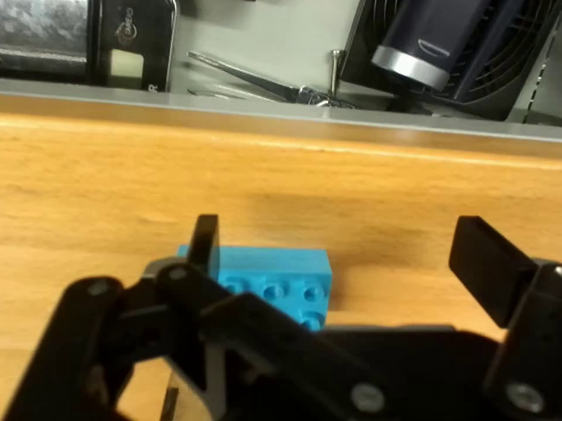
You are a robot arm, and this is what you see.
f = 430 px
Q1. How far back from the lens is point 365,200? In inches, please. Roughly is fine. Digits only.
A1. 7

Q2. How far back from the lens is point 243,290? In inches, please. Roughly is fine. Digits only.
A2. 7

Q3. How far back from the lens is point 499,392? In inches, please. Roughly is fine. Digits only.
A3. 3

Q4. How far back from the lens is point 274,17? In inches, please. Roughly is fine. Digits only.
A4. 12

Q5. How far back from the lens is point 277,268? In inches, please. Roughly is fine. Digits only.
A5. 7

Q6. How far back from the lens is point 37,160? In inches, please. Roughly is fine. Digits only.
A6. 7

